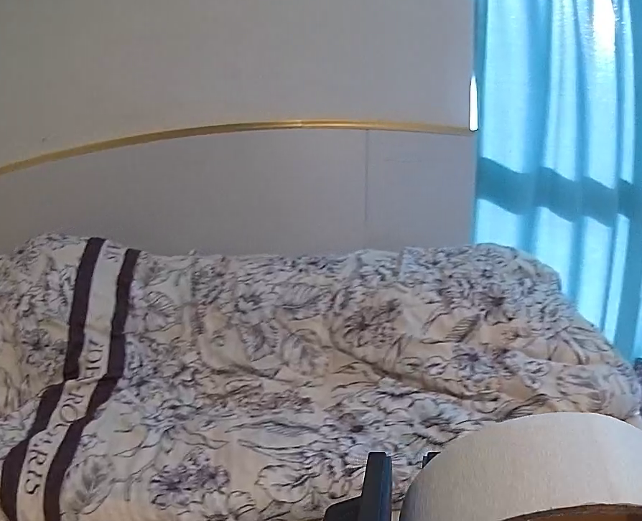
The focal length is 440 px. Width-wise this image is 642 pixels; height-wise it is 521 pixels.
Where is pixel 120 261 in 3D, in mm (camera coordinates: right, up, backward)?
(-451, 17, -925)

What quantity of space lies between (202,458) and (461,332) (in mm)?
471

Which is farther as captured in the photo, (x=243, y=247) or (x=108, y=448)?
(x=243, y=247)

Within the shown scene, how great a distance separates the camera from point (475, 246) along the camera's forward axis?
941 mm

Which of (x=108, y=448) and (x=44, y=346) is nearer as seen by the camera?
(x=108, y=448)

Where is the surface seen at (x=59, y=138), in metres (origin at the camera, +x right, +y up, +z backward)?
(-0.800, 0.406, -1.150)

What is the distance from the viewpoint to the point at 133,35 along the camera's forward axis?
113.4 cm

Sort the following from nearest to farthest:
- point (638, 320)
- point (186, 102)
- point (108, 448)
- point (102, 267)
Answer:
1. point (108, 448)
2. point (102, 267)
3. point (186, 102)
4. point (638, 320)

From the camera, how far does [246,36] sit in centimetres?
116.8

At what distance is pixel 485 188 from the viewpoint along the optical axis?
1.371 meters

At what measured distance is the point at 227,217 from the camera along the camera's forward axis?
1.225 meters

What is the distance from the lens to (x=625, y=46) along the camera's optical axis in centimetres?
130.5

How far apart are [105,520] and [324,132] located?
1066mm

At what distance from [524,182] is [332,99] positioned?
69.0cm

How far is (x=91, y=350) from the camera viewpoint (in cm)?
75.2

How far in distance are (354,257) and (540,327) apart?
1.343 feet

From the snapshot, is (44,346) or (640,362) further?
(640,362)

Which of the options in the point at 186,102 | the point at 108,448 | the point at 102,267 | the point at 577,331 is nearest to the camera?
the point at 108,448

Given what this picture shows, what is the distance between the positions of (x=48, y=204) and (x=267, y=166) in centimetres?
68.2

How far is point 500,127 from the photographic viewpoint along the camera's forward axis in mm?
1337

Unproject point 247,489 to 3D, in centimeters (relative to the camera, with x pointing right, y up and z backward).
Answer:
(-9.9, -27.2, -48.4)

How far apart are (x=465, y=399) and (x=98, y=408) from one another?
60.6cm

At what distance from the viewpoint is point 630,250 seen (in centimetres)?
145.9
